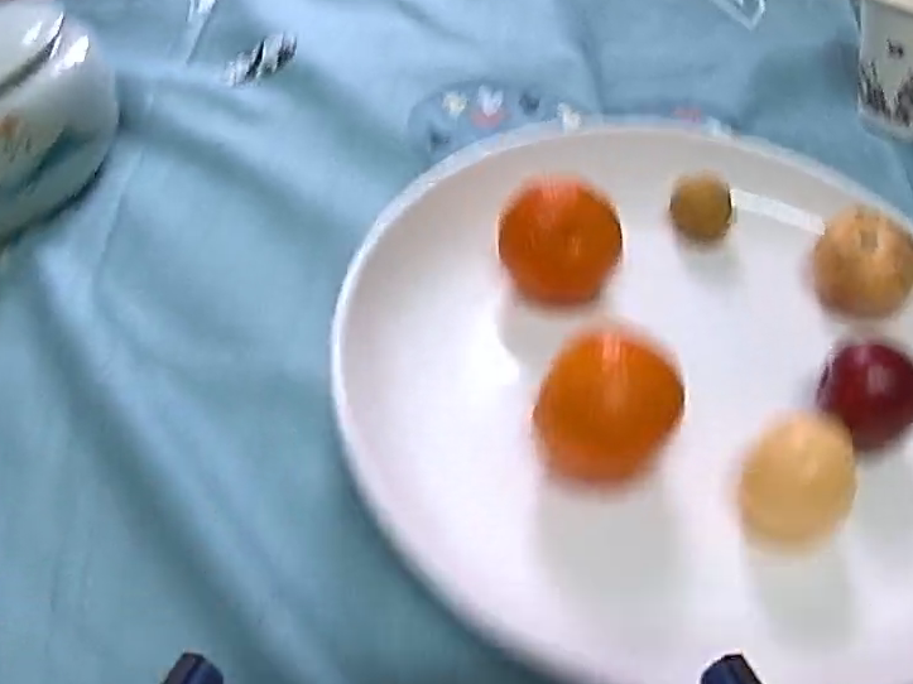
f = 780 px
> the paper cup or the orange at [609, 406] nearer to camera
Looks like the orange.
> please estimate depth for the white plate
About 0.221 metres.
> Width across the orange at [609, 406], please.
0.039 metres
